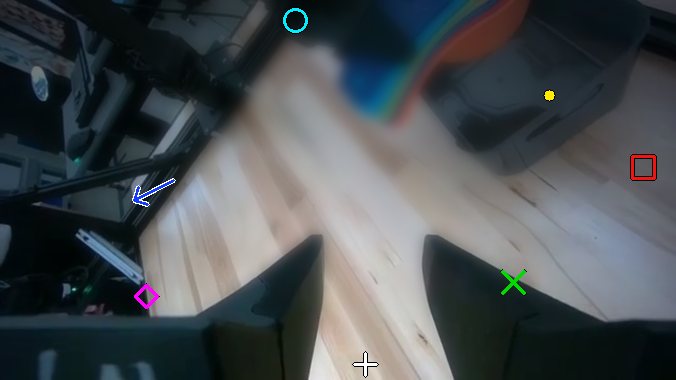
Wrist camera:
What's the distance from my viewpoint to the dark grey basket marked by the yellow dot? 30.8 cm
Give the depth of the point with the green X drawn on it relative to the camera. 7.4 cm
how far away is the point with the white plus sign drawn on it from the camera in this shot 34.5 cm
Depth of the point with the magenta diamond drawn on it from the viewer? 64.7 cm
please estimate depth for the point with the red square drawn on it 25.5 cm
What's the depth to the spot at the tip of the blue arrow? 76.2 cm
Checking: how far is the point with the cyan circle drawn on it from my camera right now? 21.0 cm
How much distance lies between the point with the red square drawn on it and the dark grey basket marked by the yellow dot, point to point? 9.6 cm
